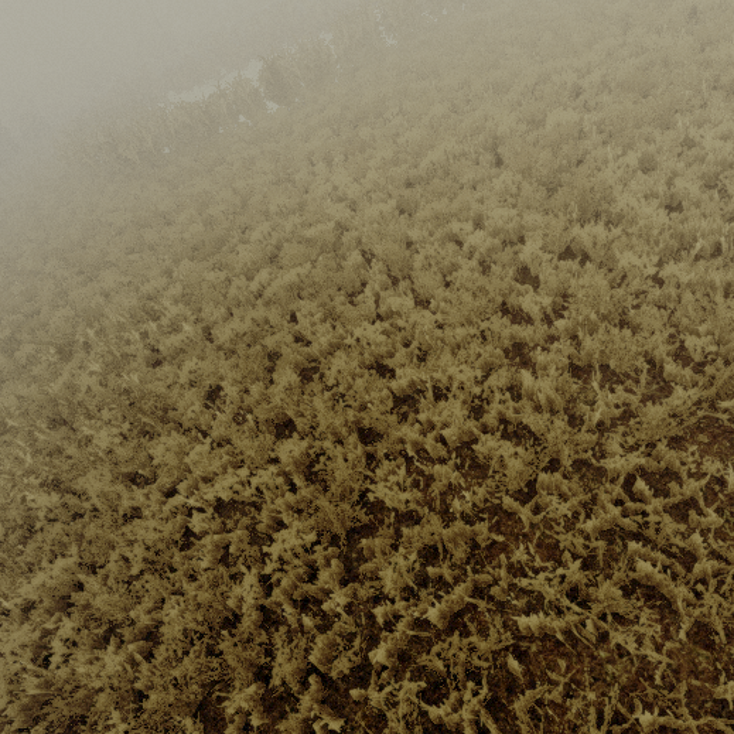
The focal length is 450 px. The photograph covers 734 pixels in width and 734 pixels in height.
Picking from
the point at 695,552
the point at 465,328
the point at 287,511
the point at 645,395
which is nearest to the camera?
the point at 695,552

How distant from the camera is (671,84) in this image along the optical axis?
8980 mm

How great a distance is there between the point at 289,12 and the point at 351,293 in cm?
2928

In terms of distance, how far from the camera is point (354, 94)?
49.7 ft

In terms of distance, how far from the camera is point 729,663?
3.61 meters

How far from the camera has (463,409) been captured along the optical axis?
5.70 meters

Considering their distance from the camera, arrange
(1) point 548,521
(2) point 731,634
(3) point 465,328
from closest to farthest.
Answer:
(2) point 731,634, (1) point 548,521, (3) point 465,328

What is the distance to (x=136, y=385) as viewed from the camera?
326 inches

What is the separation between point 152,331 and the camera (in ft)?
30.6

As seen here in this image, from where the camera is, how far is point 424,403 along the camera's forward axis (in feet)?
19.6

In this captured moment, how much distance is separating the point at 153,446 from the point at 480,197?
23.8 feet

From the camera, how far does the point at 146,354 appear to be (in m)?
9.13

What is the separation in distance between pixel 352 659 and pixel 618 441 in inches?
136

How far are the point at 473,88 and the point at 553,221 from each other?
6.97 metres

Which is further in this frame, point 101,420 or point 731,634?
point 101,420

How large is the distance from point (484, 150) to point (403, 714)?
32.9 ft

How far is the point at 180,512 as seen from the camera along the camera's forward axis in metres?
6.31

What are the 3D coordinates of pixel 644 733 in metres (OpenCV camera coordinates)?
(2.04, 2.69, 3.48)

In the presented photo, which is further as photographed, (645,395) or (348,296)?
(348,296)

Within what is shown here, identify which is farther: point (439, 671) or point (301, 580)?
point (301, 580)

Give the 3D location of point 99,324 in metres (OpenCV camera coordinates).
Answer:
(-6.13, -1.00, 10.26)

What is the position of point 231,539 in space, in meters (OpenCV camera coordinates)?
(-1.68, 2.12, 5.67)
